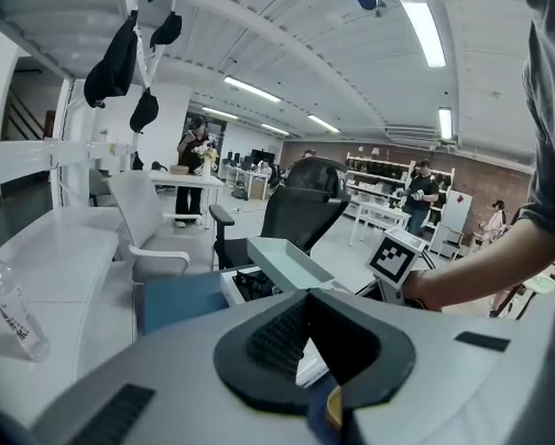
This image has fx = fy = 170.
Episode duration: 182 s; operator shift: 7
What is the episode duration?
The episode duration is 182 s.
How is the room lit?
Brightly, by ceiling strip lights
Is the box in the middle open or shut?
The box is open.
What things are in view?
Chairs, tables, shelves, people, an open box, a plastic bottle, hanging black items
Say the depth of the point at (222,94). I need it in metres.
Approx. 3.94 meters.
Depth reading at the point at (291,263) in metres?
Approx. 0.46 meters.
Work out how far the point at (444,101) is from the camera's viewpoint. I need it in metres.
Approx. 1.49 meters.
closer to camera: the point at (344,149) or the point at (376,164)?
The point at (376,164).
